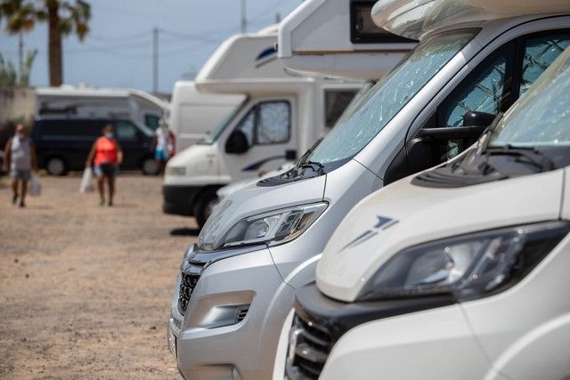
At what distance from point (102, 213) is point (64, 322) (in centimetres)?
1276

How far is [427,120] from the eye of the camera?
563 centimetres

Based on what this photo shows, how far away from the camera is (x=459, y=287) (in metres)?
3.43

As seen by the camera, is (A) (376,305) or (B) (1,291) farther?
(B) (1,291)

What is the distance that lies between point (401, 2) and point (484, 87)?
103 centimetres

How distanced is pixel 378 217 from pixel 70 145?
33688 millimetres

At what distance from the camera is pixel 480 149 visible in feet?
13.8

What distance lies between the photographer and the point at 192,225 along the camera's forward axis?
19.1 m

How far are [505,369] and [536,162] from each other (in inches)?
28.7

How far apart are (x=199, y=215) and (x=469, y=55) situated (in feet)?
38.0

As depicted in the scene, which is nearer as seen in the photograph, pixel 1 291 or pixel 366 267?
pixel 366 267

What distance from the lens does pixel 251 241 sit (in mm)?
5680

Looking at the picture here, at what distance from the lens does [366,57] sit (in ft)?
31.8

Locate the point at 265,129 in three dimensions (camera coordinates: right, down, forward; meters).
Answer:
(-0.29, -0.91, 16.91)

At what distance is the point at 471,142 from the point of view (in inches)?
222

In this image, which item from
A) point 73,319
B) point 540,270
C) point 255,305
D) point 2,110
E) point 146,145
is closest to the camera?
point 540,270

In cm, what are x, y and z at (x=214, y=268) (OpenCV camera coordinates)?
(-35, 39, 567)

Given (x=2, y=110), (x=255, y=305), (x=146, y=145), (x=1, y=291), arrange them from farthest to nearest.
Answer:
1. (x=2, y=110)
2. (x=146, y=145)
3. (x=1, y=291)
4. (x=255, y=305)

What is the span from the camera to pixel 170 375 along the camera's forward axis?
7.46 metres

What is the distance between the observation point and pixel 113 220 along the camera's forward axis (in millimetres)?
20438

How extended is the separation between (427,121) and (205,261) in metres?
1.34

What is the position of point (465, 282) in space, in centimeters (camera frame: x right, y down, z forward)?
(55, 28, 342)

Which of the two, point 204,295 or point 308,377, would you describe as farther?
point 204,295
